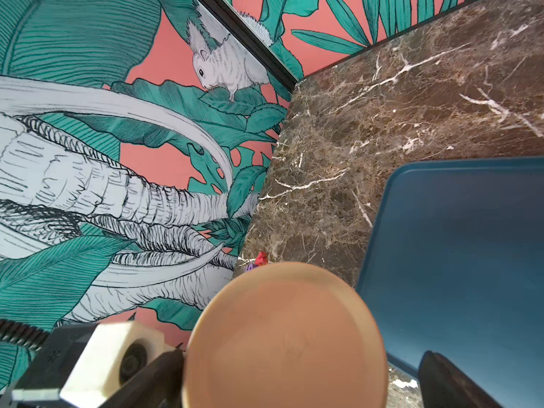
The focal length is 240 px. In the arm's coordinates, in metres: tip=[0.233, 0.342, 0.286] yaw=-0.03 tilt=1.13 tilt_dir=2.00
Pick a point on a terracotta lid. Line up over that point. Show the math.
Terracotta lid: at (286, 367)
Spot straight below the gripper: (302, 360)
Gap right in the image ~ -0.004 m
Gap up in the image ~ -0.002 m
Image right, in the arm's axes = (cos(yaw), sin(yaw)) = (cos(-0.03), sin(-0.03)) = (1.000, -0.030)
Image up, in the arm's axes = (-sin(yaw), cos(yaw)) = (0.030, 1.000)
Move = gap right * image right + gap up * image up = -0.004 * (1.000, -0.030) + (-0.002) * (0.030, 1.000) = (-0.004, -0.002) m
New position = tip + move = (0.233, 0.342) + (-0.004, -0.002) = (0.229, 0.340) m
Distance to move = sqrt((-0.004)**2 + (-0.002)**2) = 0.004 m
Lined up before moving (within 0.02 m)? 0.004 < 0.02, so yes
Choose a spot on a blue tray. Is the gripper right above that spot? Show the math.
Blue tray: at (504, 276)
Spot straight below the gripper: (302, 360)
Gap right in the image ~ 0.057 m
Gap up in the image ~ 0.076 m
Image right, in the arm's axes = (cos(yaw), sin(yaw)) = (cos(-0.03), sin(-0.03)) = (1.000, -0.030)
Image up, in the arm's axes = (-sin(yaw), cos(yaw)) = (0.030, 1.000)
Move = gap right * image right + gap up * image up = 0.057 * (1.000, -0.030) + 0.076 * (0.030, 1.000) = (0.059, 0.074) m
New position = tip + move = (0.233, 0.342) + (0.059, 0.074) = (0.292, 0.416) m
Distance to move = sqrt(0.059**2 + 0.074**2) = 0.095 m
Lined up (within 0.02 m)? 0.095 >= 0.02, so no
